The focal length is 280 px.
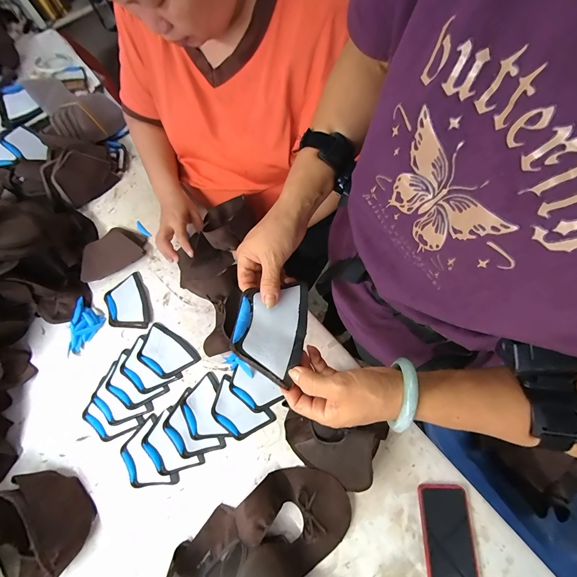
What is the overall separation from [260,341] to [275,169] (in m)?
0.350

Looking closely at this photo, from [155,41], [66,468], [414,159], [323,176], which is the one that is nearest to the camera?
[414,159]

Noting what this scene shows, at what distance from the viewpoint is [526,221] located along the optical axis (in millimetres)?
151

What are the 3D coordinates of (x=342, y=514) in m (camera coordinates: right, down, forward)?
(0.090, 0.376, 0.465)

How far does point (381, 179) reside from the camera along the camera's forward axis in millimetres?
240

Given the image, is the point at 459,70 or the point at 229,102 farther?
the point at 229,102

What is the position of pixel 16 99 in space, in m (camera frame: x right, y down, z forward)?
(-0.670, -0.465, 0.689)

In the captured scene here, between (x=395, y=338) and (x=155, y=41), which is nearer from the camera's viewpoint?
(x=395, y=338)

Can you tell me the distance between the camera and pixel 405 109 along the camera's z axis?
195 millimetres

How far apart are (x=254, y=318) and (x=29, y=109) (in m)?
0.865

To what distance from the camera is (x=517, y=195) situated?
155mm

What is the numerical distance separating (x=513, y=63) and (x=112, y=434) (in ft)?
2.271

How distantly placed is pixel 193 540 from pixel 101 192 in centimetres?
73.9

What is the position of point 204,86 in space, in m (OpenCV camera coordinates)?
(-0.143, -0.346, 0.478)

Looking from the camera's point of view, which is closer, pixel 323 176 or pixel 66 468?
pixel 323 176

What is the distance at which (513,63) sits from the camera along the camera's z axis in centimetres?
14.4

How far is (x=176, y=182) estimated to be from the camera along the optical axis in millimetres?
611

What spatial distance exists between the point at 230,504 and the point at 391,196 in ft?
1.788

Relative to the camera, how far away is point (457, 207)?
18.8cm

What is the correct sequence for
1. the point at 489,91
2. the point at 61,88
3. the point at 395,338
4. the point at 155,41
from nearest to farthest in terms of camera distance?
the point at 489,91 < the point at 395,338 < the point at 155,41 < the point at 61,88

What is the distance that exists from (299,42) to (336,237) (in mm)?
274

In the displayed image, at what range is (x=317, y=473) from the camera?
1.597ft

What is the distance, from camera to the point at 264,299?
12.63 inches
